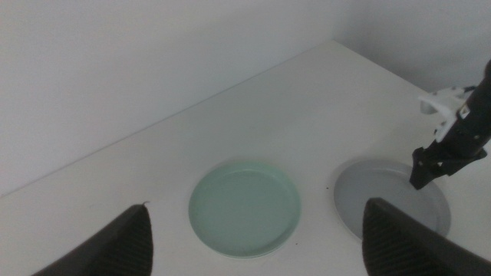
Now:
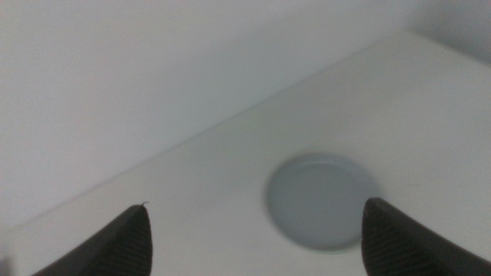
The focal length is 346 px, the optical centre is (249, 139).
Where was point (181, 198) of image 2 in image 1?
[101, 207]
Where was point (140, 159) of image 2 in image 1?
[55, 166]
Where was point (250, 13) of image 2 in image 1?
[176, 18]
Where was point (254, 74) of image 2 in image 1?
[181, 79]
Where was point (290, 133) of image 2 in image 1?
[217, 139]
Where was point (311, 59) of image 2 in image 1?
[238, 66]
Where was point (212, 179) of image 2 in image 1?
[135, 186]
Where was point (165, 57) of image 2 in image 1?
[83, 58]
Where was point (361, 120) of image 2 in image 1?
[284, 127]
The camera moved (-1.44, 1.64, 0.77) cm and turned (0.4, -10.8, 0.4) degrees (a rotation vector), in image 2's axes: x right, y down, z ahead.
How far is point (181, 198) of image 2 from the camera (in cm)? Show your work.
Same point in image 1: (101, 207)
Lens distortion: small
Without the rotation = (101, 207) rotated by (-0.4, 10.8, -0.4) degrees = (173, 206)
Shift in x = 173 - 181 = -8 px, too small to triangulate
Depth ≈ 63.3 cm
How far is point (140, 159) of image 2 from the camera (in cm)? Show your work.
Same point in image 1: (55, 166)
Lens distortion: small
Without the rotation = (55, 166) rotated by (-0.4, 10.8, -0.4) degrees = (133, 167)
Shift in y = 167 - 159 = 8 px, too small to triangulate
Depth ≈ 70.2 cm
